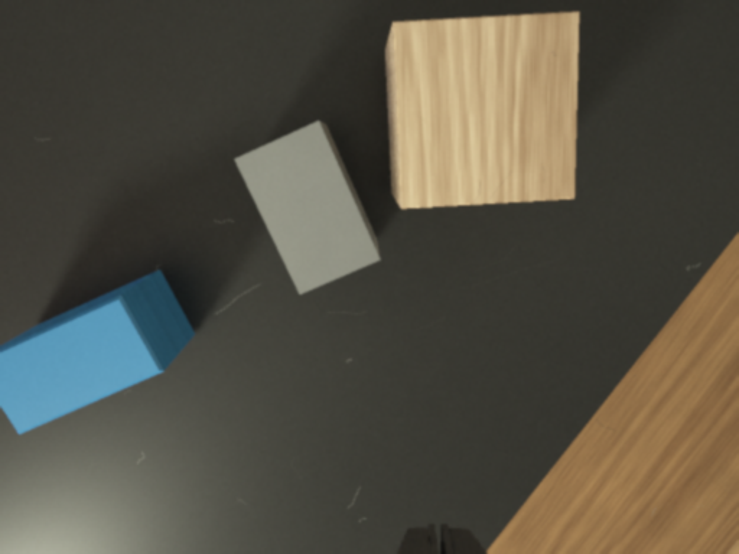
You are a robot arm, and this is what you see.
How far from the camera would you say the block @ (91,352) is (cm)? 19.5
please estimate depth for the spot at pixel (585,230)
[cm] 22.9
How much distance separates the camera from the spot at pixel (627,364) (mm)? 242
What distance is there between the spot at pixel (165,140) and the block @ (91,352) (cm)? 8.2
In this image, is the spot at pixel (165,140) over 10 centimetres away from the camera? yes
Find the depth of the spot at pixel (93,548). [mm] 258
